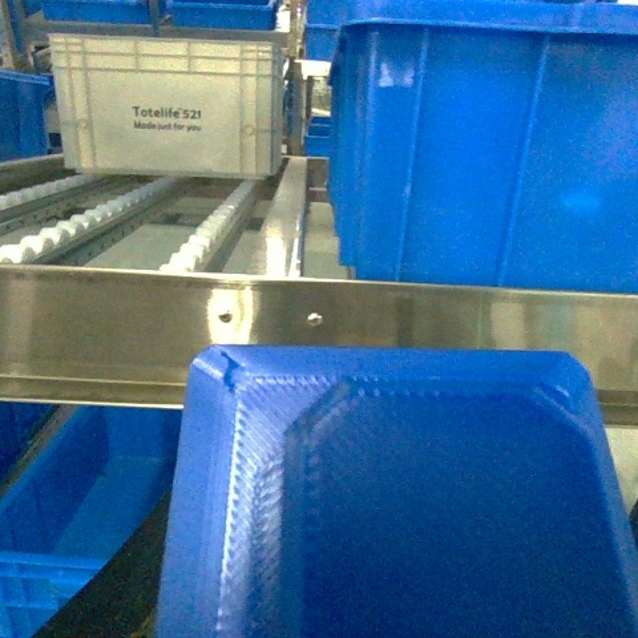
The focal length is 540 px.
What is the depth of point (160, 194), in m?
0.87
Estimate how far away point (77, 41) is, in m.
0.88
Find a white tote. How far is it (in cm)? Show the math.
Pixel: (169, 105)
Opposite edges: (57, 102), (281, 111)
Size in the image = √((281 - 57)² + (111 - 102)²) = 224 px
Real size ≈ 37.5 cm
Depth = focal length × real size / size in the image = 540 × 37.5 / 224 = 90.4 cm
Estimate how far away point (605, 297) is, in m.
0.33
